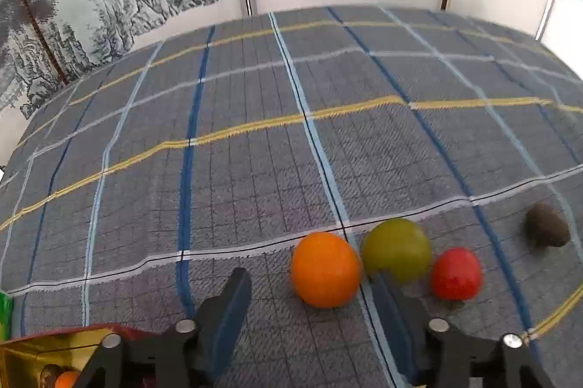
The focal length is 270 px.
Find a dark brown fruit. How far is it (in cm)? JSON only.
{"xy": [536, 221], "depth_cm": 14.3}
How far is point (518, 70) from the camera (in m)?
0.293
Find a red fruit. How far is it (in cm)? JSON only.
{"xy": [457, 275], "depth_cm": 12.3}
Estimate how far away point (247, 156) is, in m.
0.200
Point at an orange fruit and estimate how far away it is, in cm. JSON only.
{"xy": [325, 266], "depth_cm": 12.4}
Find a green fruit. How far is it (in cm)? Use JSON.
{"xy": [397, 246], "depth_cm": 12.7}
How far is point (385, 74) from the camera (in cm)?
25.7
